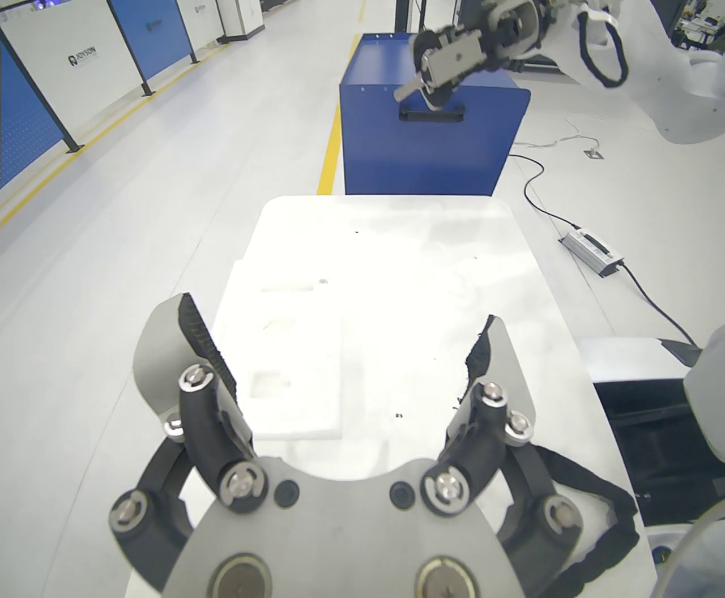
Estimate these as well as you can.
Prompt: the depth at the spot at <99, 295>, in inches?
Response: Estimated at 50.9 in.

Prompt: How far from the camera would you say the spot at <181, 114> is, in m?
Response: Roughly 2.731 m.

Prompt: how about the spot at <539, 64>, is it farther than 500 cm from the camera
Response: No

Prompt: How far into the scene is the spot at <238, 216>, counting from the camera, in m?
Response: Roughly 1.620 m.

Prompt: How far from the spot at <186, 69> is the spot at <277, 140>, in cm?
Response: Somewhere around 334.7 cm.

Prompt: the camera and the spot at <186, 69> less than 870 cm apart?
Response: Yes

